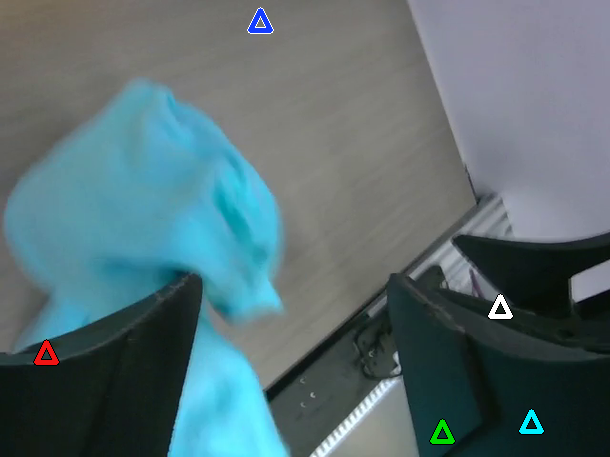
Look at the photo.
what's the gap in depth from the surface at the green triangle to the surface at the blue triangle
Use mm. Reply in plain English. About 371 mm further away.
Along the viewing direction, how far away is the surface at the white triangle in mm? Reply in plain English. I'd say 245 mm.
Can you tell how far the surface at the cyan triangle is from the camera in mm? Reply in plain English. Roughly 61 mm.
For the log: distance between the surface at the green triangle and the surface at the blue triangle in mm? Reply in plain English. Best guess: 493 mm.
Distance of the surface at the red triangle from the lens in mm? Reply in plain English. 69 mm or so.
